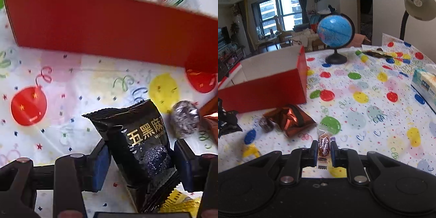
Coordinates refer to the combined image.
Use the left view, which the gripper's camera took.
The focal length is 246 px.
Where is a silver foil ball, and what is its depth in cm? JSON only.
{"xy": [184, 119], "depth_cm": 23.1}
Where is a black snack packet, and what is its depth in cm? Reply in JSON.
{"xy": [141, 135], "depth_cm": 13.6}
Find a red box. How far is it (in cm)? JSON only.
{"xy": [131, 28], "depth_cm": 20.5}
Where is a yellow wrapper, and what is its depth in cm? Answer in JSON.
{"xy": [177, 202], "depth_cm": 19.6}
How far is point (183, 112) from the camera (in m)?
0.23
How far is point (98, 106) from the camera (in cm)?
24.2
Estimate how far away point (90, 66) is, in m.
0.26
